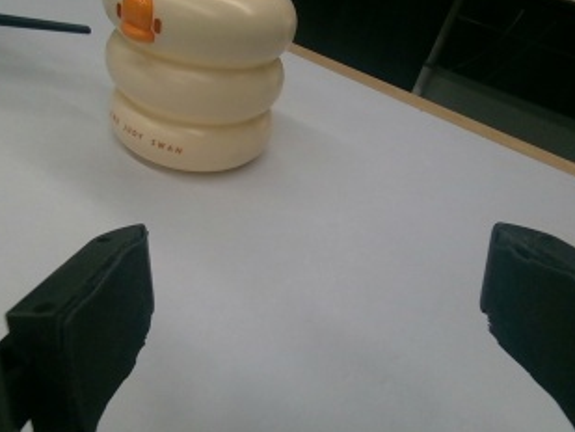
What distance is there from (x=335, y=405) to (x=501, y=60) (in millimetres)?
1757

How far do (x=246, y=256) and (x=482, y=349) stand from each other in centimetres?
12.2

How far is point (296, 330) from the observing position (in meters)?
0.18

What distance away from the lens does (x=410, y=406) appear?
6.39 inches

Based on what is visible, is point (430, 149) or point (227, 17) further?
point (430, 149)

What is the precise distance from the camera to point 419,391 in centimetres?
16.9

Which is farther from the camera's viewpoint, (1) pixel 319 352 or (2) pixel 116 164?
(2) pixel 116 164

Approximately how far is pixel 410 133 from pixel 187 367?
0.29 m

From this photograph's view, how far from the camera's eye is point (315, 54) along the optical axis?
0.54 m

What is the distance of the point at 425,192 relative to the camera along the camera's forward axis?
0.959ft

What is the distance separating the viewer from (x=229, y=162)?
24.0 cm

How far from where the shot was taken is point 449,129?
15.57 inches

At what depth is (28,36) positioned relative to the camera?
13.40 inches

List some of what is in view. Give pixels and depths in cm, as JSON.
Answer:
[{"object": "holder", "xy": [198, 79], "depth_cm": 20.2}]

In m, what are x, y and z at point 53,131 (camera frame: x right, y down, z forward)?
(-0.145, -0.052, 0.246)

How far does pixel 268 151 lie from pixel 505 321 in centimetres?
21.8

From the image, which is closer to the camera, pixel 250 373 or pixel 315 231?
pixel 250 373

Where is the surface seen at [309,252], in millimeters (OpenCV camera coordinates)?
(12, 19, 217)
